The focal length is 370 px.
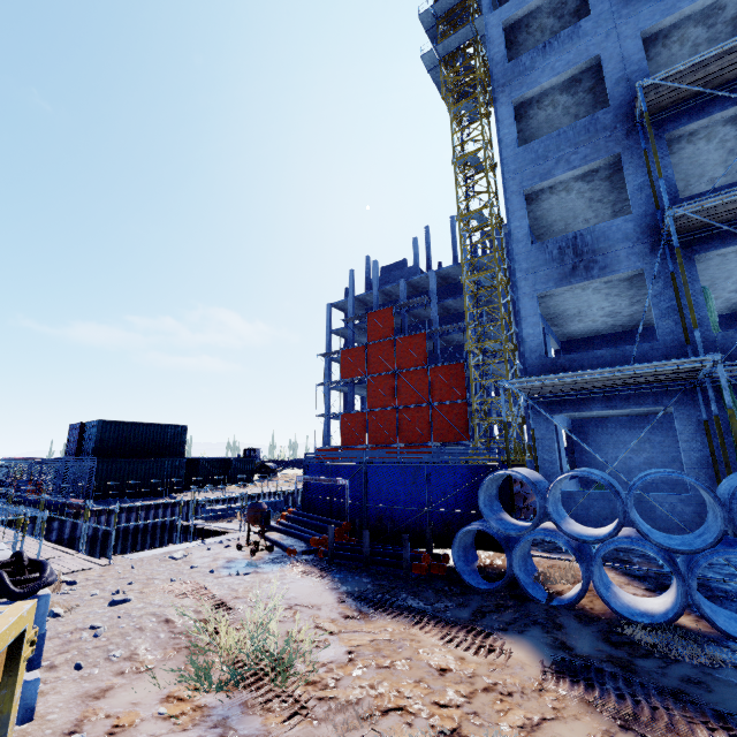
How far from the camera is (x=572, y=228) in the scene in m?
16.2

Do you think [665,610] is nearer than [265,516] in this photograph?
Yes

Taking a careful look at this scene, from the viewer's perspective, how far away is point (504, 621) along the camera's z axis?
6.02 m

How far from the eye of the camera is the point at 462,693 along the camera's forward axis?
4.14 m

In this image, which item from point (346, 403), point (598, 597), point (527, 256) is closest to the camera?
point (598, 597)

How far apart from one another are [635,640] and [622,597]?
1279 mm

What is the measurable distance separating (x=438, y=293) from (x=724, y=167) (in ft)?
112

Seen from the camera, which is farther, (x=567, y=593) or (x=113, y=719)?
(x=567, y=593)

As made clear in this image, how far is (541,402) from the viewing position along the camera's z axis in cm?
1151

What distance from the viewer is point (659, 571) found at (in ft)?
22.4

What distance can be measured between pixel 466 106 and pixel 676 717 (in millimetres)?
36117

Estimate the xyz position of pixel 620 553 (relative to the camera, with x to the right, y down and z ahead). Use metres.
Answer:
(5.81, 4.27, 8.52)

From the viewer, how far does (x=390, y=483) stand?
34.0 feet

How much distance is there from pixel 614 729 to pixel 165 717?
15.2 ft

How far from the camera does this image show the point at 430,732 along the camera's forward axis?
3518 millimetres

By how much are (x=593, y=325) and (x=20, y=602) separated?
1923 centimetres

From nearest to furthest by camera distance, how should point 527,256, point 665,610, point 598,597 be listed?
point 665,610 → point 598,597 → point 527,256

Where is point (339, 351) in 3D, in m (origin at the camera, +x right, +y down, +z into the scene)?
(-3.80, -2.16, 47.62)

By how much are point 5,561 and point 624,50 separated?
1943cm

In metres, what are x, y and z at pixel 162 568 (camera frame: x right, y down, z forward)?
(-4.92, 4.78, 8.81)

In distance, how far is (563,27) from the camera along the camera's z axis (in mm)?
15680

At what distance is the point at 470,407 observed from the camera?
38.3 m

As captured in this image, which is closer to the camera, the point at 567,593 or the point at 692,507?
the point at 567,593
